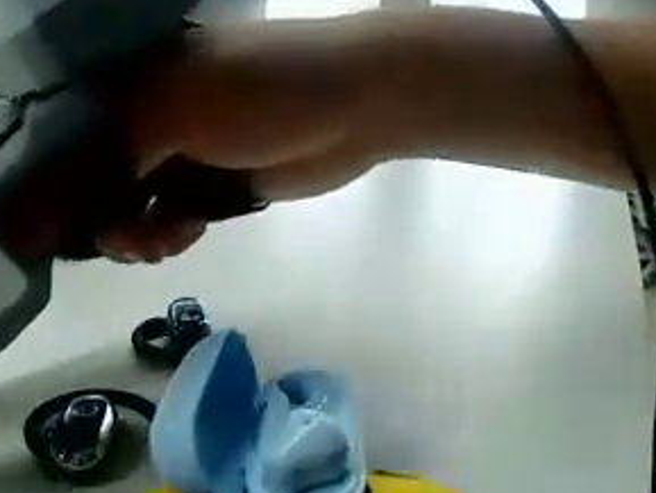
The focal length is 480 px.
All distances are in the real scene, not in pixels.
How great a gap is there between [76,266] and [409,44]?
0.789 feet

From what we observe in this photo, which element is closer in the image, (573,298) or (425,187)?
(573,298)

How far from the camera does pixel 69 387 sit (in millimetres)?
155

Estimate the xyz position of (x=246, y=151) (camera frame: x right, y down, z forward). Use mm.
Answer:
(-22, -25, 125)

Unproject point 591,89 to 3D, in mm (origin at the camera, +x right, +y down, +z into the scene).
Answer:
(90, -52, 138)

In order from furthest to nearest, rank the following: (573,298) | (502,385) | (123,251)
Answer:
(573,298) → (502,385) → (123,251)

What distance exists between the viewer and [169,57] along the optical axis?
0.360 feet

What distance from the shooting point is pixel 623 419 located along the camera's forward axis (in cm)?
14.9

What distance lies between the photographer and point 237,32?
0.396 ft

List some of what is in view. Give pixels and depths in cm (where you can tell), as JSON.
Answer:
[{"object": "table", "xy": [518, 307], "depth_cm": 24.8}, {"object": "open light-blue earbud case", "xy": [268, 455]}]

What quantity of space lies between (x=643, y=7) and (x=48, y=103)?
4.80 metres

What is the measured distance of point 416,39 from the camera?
5.27 inches

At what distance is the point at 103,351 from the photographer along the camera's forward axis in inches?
7.17

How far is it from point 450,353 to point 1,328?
0.562 feet

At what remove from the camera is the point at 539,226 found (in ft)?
1.41

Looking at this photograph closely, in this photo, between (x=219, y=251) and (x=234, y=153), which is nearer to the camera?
(x=234, y=153)

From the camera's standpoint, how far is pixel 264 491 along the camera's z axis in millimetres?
80

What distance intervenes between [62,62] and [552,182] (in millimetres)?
752
